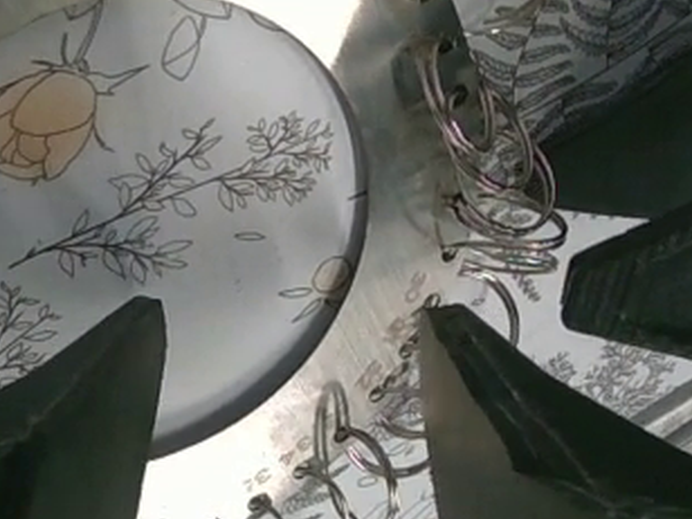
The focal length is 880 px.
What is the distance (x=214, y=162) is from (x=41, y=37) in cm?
3.6

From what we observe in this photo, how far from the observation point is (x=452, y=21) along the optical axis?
0.530ft

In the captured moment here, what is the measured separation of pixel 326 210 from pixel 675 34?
9.1cm

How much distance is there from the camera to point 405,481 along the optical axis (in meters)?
0.212

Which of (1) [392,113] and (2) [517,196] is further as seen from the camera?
(2) [517,196]

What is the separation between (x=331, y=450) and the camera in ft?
0.638

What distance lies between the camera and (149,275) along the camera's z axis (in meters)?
0.153

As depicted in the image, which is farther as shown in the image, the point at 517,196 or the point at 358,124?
the point at 517,196

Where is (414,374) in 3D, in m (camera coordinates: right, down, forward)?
(0.015, 0.025, 0.198)

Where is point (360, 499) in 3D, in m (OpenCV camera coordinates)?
(0.003, 0.056, 0.207)

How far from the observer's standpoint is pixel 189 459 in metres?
0.175

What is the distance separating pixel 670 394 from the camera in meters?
0.256

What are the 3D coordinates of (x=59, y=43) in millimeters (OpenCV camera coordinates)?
(-43, -32, 128)

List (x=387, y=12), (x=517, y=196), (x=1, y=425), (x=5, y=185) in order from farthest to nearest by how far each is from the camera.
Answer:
1. (x=517, y=196)
2. (x=387, y=12)
3. (x=5, y=185)
4. (x=1, y=425)

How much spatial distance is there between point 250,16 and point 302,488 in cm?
10.5

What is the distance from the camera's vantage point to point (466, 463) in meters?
0.111

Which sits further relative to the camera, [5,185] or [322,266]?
[322,266]

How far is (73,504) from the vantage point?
0.296 feet

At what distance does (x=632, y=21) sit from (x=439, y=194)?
57mm

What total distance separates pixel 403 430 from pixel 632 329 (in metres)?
0.075

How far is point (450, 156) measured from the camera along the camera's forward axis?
0.575 feet

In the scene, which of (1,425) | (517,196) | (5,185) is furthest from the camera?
(517,196)

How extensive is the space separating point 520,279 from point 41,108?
115 millimetres
